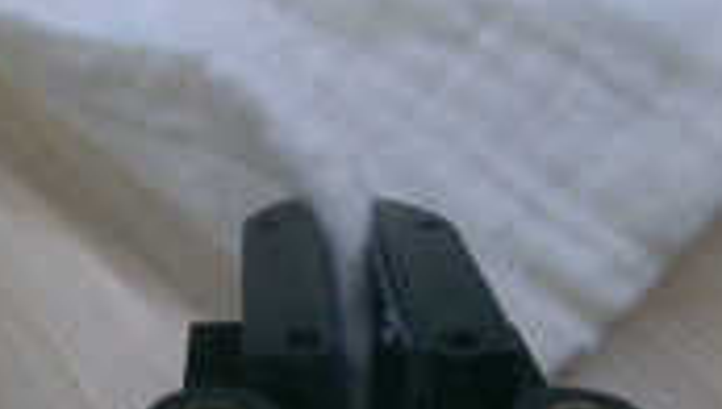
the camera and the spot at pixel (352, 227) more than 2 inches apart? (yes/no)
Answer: Yes.
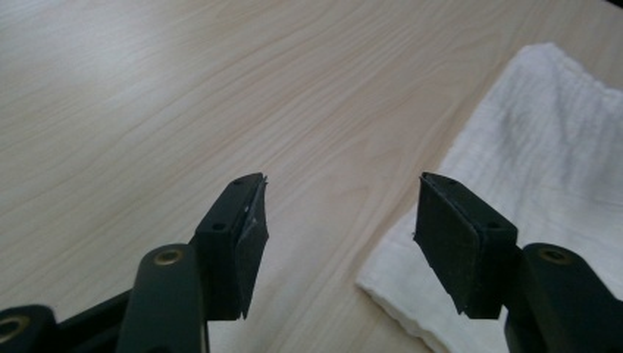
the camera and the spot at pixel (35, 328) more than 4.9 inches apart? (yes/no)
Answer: No.
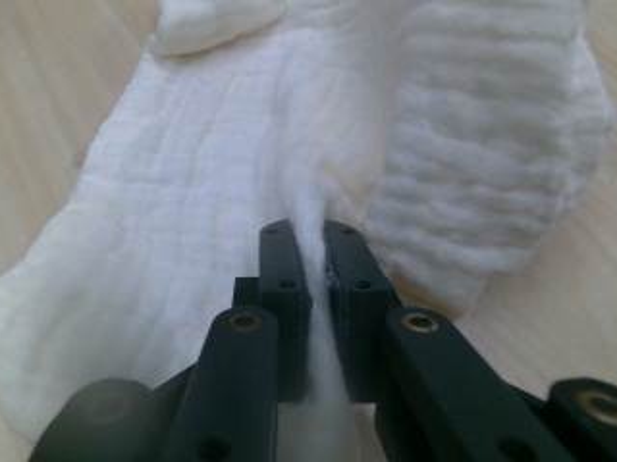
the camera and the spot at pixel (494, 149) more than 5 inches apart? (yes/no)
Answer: No.
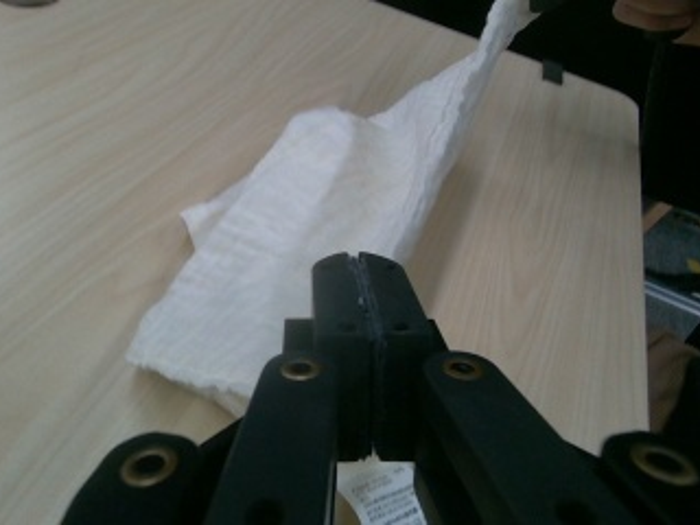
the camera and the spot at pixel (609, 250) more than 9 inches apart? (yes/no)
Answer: Yes.
